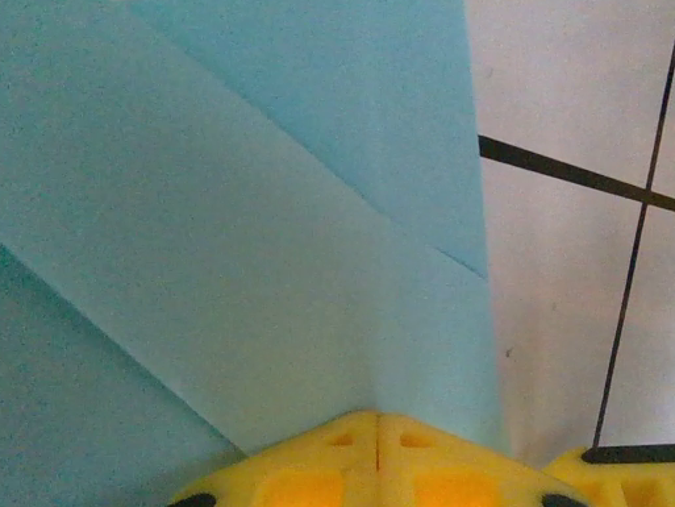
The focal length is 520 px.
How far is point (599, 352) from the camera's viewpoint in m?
0.14

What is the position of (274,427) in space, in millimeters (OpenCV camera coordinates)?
(-10, 27, 81)

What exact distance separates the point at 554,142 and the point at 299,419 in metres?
0.08

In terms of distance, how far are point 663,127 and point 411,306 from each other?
0.347 feet

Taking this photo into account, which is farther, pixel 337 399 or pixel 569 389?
pixel 569 389

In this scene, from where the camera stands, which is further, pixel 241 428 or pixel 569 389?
pixel 569 389

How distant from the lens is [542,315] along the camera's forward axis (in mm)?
123

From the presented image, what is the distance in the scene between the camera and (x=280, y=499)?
0.239 feet

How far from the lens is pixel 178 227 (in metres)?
0.07

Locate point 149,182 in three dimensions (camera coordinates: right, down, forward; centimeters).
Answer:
(-2.3, -0.9, 6.4)

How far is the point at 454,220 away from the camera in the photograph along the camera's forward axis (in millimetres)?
98

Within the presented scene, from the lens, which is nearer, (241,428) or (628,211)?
(241,428)

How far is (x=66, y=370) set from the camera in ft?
0.20

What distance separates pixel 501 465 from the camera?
70 mm

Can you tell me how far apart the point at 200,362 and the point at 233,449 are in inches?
0.62

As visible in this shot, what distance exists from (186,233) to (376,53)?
41mm

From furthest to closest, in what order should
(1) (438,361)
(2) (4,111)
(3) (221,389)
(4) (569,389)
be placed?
(4) (569,389), (1) (438,361), (3) (221,389), (2) (4,111)

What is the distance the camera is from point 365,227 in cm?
8.5

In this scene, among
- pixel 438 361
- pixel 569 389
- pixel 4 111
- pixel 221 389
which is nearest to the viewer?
pixel 4 111

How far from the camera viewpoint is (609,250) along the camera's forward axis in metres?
0.14

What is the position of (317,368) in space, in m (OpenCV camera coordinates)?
(-0.003, 0.018, 0.084)
